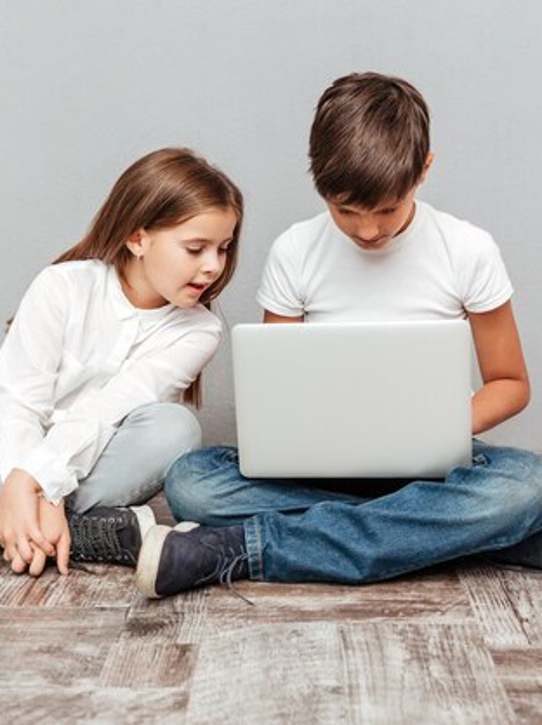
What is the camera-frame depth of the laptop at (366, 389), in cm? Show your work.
Opposite edges: (233, 401), (472, 396)
Physical size across the view ≈ 28.1 cm
Size in pixels = √((472 - 233)² + (401 - 396)²) = 239 px
Focal length ≈ 1220 px
Depth = focal length × physical size / size in pixels = 1220 × 28.1 / 239 = 143.4 cm
